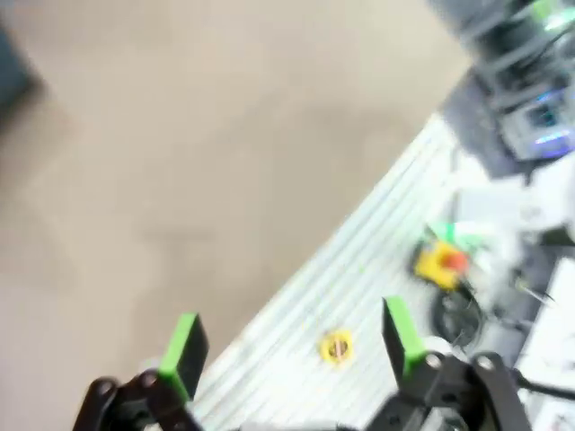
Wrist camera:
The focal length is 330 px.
Input: Which is the closer of the two, pixel (x=529, y=364) or pixel (x=226, y=169)?
Output: pixel (x=226, y=169)
Input: Which is the closer of the two, pixel (x=434, y=387) or pixel (x=190, y=69)?
Output: pixel (x=434, y=387)
Input: Which is the closer of the two, pixel (x=353, y=65) or pixel (x=197, y=330)?
Output: pixel (x=197, y=330)
Input: Depth to pixel (x=157, y=157), please. I need it in cm. Leave out the unit.
Output: 34.0
